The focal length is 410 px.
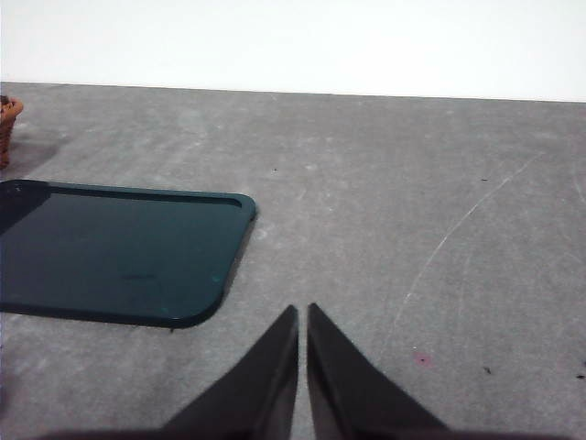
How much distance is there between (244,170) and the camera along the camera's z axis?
0.462 metres

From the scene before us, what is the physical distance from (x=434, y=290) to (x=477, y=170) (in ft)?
0.726

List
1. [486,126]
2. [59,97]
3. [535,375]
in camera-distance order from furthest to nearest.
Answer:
1. [59,97]
2. [486,126]
3. [535,375]

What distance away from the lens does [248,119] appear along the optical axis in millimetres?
598

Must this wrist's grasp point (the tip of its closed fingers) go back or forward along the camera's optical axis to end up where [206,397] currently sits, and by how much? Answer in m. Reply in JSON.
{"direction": "back", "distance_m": 0.048}

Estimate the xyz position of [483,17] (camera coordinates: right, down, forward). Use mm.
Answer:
(275, -301, 620)

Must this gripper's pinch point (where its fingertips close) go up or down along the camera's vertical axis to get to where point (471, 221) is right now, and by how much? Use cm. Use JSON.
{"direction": "up", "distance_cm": 2.7}

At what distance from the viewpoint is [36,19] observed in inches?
27.10

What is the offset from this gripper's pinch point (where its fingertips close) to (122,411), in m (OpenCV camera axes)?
(-0.096, 0.073, 0.098)

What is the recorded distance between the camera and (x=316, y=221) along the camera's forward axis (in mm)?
378

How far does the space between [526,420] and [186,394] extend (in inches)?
7.21

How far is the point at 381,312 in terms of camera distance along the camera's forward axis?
28.4 cm

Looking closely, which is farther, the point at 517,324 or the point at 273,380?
the point at 517,324

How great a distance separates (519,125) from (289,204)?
38.7 cm

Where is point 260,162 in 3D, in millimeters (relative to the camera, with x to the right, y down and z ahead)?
(-46, -65, 481)

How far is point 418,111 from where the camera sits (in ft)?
2.079

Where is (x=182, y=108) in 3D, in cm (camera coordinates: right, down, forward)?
(-18.0, -16.9, 63.5)

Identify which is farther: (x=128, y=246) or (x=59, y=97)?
(x=59, y=97)

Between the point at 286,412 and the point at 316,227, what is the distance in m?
0.277

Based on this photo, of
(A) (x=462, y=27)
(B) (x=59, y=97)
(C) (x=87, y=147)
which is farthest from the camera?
(B) (x=59, y=97)

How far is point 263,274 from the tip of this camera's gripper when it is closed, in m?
0.195

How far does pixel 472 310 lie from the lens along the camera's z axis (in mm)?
286

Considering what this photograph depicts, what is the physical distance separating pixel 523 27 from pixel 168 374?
0.676 meters

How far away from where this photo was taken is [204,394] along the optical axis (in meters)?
0.076

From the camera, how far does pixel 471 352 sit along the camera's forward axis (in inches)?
10.08

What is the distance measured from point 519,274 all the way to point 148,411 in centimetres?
27.4

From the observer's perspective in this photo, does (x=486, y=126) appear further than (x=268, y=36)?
No
